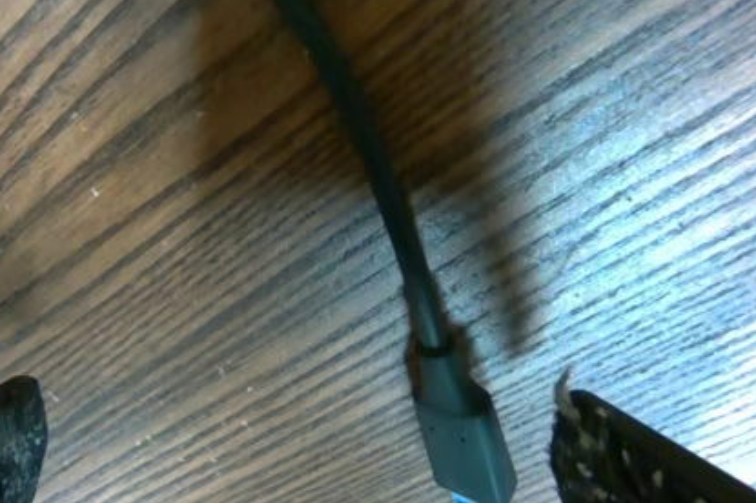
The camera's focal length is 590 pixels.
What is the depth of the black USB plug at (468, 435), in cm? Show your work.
True size ≈ 1.4 cm
Edge pixels: (427, 450), (498, 426)
Size in the image = √((498 - 427)² + (450 - 426)²) = 75 px
Distance = focal length · true size / size in the image = 590 · 1.4 / 75 = 11.0 cm
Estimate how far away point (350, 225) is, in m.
0.095
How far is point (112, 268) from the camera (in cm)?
10.2
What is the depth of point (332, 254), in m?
0.098
